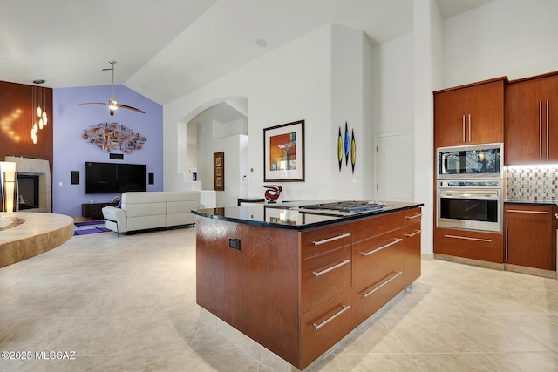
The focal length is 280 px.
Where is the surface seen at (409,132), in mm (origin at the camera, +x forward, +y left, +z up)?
(5016, -2324, 948)

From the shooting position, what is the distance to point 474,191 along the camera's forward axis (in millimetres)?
3553

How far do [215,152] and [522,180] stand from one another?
29.7 ft

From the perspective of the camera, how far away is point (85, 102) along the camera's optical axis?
8.38m

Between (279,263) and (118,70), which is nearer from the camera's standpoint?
(279,263)

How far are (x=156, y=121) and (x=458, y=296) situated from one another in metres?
9.86

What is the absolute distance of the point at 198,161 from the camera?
38.7ft

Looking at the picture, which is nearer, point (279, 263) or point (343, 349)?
point (279, 263)

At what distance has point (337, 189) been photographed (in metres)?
4.86

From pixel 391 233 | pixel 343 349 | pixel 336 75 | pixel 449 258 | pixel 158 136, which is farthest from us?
pixel 158 136

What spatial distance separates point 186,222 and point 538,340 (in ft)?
19.6

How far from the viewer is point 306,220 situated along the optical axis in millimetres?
1556

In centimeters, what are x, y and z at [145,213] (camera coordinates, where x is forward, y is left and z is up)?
(571, 272, -55)

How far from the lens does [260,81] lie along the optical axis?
20.1 ft

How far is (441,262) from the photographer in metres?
3.77

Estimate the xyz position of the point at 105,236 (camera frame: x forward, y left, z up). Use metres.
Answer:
(5.64, 3.49, -1.01)

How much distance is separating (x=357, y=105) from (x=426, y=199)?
2.11 meters

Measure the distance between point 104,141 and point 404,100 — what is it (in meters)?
8.50

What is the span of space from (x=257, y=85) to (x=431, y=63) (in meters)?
3.50

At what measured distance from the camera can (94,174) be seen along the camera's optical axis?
27.8ft

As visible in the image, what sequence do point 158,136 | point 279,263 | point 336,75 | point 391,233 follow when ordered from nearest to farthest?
1. point 279,263
2. point 391,233
3. point 336,75
4. point 158,136

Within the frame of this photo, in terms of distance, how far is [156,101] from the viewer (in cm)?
966

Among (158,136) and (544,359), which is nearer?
(544,359)
